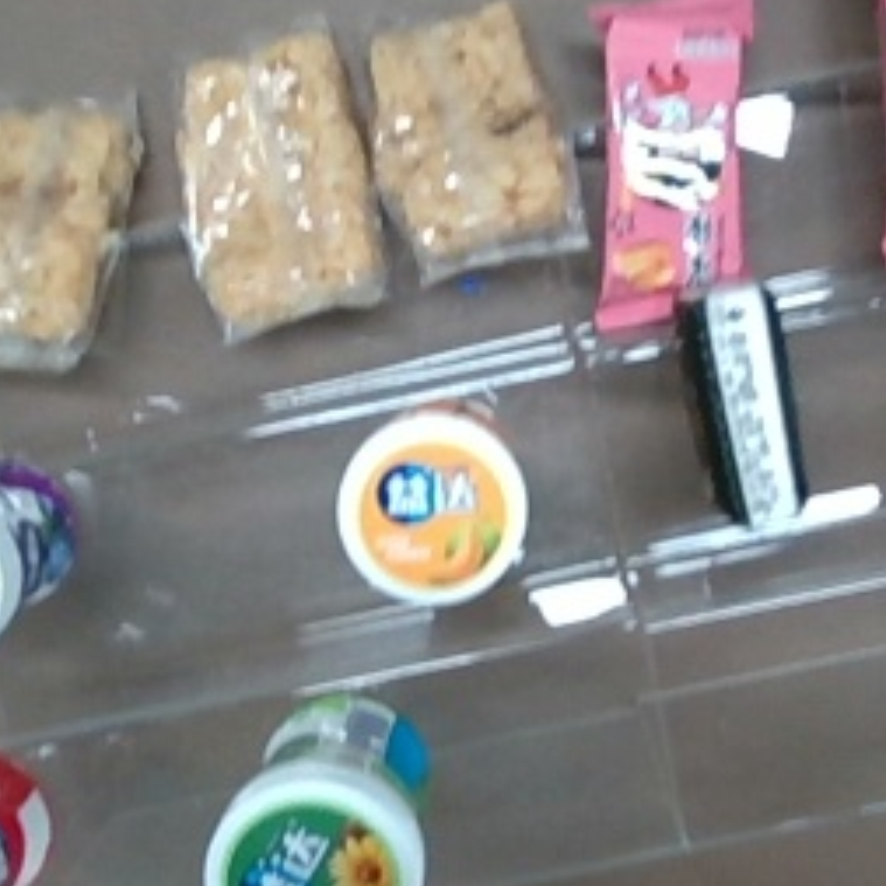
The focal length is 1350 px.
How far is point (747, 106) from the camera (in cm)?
54.1
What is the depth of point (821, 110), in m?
0.542
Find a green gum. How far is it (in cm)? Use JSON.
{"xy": [309, 884], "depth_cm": 33.7}
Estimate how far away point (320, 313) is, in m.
0.552
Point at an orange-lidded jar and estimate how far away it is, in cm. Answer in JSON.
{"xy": [435, 502], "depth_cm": 38.7}
